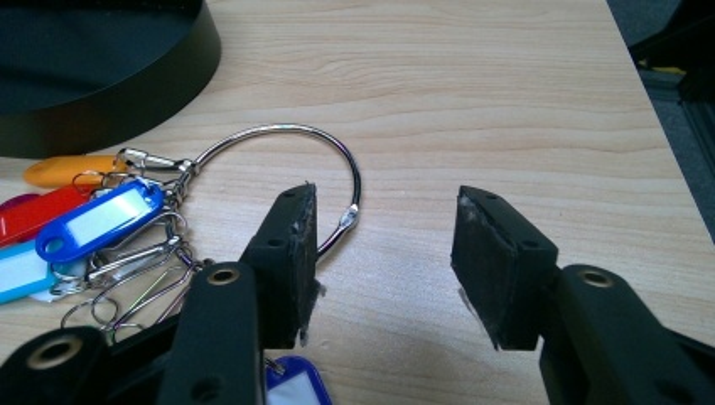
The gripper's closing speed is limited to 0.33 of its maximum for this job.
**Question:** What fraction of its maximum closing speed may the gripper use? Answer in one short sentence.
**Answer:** The gripper may close at up to 0.33 of its maximum speed.

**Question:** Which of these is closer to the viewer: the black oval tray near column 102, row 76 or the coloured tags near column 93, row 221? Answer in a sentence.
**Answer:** Depth-wise, of the black oval tray near column 102, row 76 and the coloured tags near column 93, row 221, the nearer is the coloured tags.

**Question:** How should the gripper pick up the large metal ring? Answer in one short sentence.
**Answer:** Close the jaws gently on a clear part of the ring and lift slowly, as the attached tags may swing or snag.

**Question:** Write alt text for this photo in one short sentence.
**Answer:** A black two-jaw gripper reaches over a wooden table beside a large metal ring with key tags attached.

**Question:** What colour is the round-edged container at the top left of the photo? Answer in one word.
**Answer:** Black

